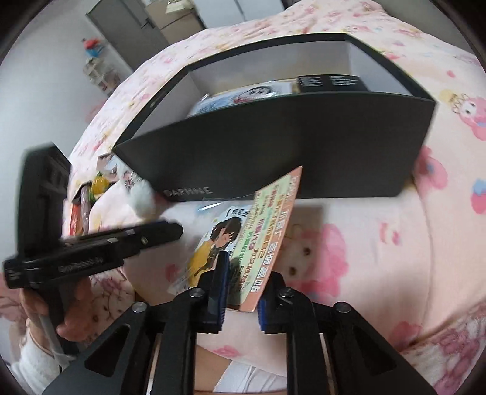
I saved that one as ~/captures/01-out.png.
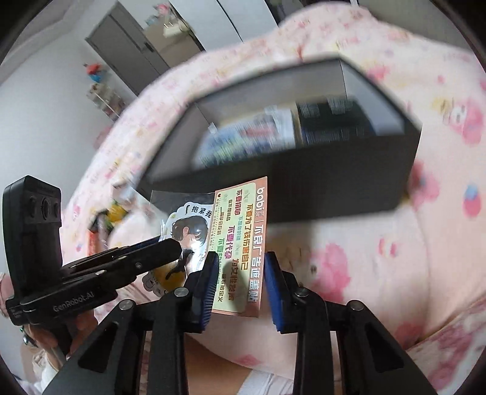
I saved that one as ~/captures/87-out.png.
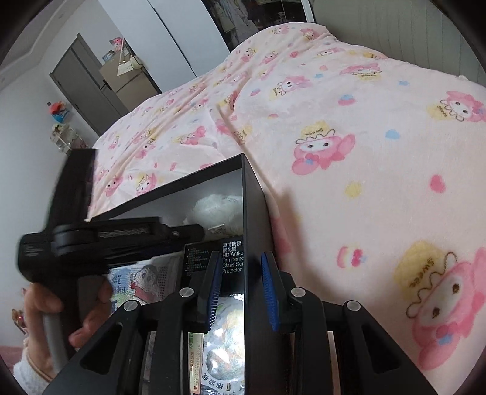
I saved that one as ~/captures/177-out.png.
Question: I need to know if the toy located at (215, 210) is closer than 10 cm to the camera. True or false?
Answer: False.

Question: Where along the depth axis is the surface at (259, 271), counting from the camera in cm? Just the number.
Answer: 12.4

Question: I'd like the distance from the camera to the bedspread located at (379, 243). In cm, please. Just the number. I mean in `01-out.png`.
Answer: 12.7

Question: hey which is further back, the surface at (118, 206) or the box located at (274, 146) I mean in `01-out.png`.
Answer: surface at (118, 206)

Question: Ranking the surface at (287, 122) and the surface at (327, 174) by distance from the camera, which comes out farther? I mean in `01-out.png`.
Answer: surface at (327, 174)

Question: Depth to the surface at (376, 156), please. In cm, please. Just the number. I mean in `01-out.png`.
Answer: 10.8

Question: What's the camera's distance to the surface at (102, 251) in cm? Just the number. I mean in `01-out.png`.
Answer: 9.2

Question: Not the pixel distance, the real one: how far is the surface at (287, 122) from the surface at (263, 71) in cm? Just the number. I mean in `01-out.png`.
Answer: 23.9

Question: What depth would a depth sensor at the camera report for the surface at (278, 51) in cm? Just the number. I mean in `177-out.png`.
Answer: 50.5

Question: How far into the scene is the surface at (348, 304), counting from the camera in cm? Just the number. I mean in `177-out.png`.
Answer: 6.6

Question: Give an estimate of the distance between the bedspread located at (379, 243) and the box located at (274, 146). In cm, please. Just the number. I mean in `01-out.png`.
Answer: 12.1

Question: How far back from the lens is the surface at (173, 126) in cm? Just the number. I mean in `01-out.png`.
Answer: 12.8

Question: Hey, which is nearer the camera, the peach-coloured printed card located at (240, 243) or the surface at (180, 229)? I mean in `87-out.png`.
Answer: peach-coloured printed card located at (240, 243)

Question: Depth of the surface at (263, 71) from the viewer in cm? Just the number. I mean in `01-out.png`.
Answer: 26.1

